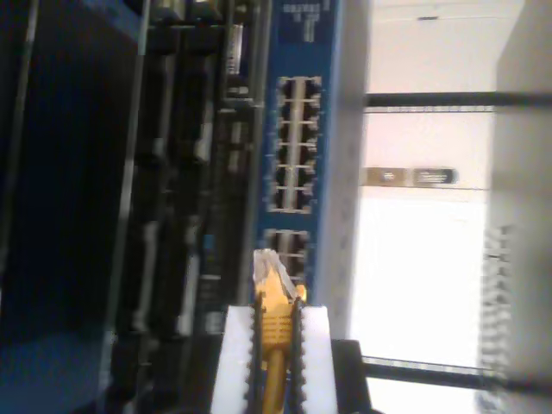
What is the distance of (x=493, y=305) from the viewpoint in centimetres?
62.8

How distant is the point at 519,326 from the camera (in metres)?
0.483

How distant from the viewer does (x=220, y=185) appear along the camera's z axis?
337mm

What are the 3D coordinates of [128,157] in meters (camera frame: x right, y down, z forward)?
(-0.101, -0.031, 0.347)

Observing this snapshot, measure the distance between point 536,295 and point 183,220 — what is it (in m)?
0.295

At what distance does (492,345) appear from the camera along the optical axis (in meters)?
0.620

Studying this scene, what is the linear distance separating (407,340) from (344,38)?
117.10 inches

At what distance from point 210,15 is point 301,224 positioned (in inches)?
5.88

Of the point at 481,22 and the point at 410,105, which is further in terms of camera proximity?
the point at 481,22

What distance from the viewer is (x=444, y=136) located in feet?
11.241

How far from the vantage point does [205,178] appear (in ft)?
1.110

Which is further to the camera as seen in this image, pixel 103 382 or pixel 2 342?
pixel 2 342

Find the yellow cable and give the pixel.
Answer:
[274, 331]

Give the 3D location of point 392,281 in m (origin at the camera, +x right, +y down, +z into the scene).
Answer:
(0.684, 0.474, 3.260)

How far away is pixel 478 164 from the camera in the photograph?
3321mm

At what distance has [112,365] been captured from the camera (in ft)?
1.090

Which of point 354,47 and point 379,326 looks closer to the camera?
point 354,47

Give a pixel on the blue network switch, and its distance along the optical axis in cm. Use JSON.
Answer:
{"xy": [297, 172], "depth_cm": 33.7}

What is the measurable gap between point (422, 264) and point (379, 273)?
0.271 meters

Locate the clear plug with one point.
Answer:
(272, 270)
